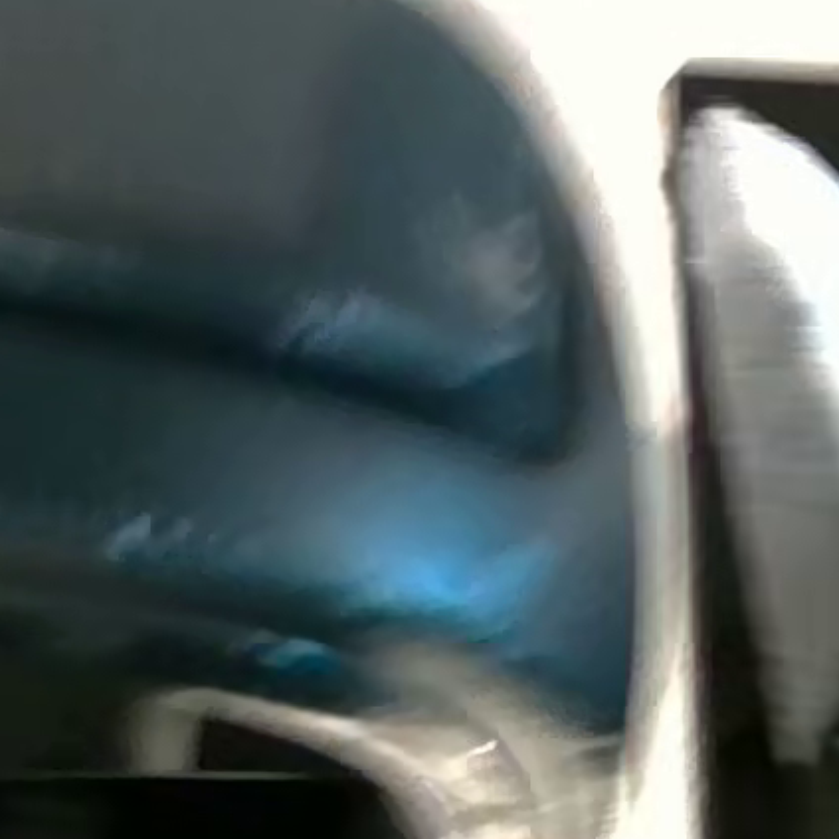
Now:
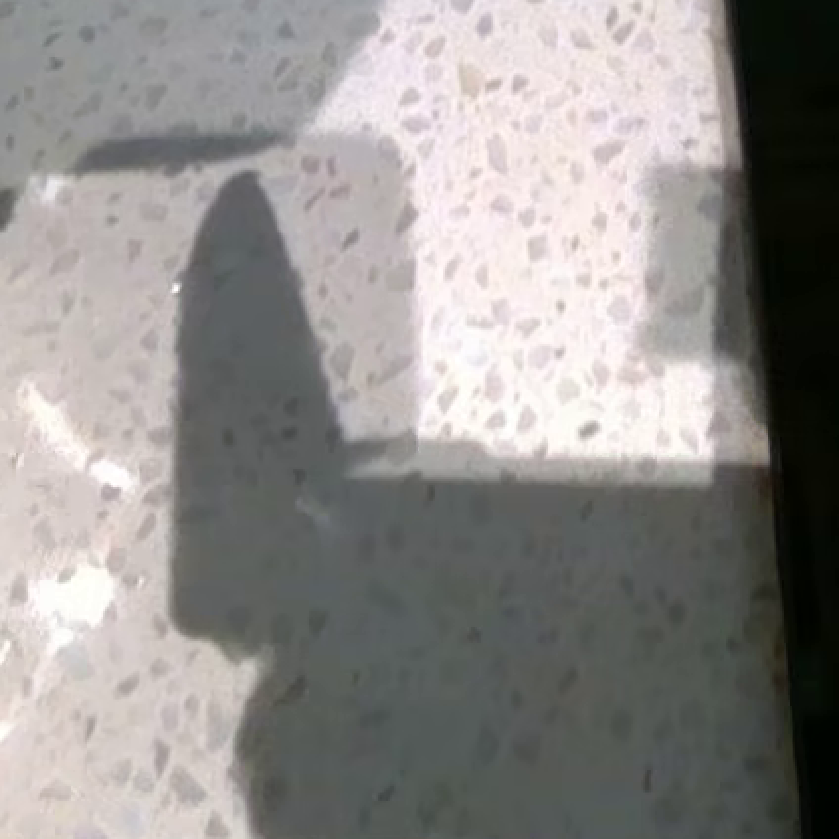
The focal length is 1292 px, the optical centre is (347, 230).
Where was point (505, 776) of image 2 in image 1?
out of view
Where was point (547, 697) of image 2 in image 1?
out of view
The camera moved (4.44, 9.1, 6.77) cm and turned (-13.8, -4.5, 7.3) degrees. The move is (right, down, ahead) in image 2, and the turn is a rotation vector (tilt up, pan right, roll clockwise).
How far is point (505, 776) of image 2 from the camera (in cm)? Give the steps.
Match in image 1: out of view, so can't triangulate
Depth by eye ≈ 16.0 cm
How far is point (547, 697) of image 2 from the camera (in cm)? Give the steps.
Match in image 1: out of view, so can't triangulate
Depth by eye ≈ 16.2 cm
